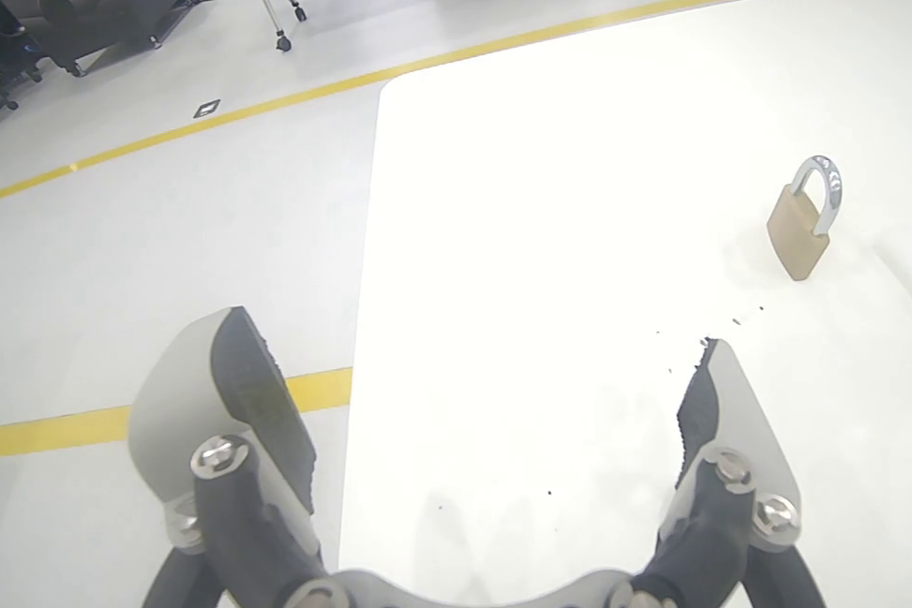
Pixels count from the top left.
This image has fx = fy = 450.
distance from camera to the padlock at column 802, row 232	23.5 cm.
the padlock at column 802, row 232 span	6.1 cm.
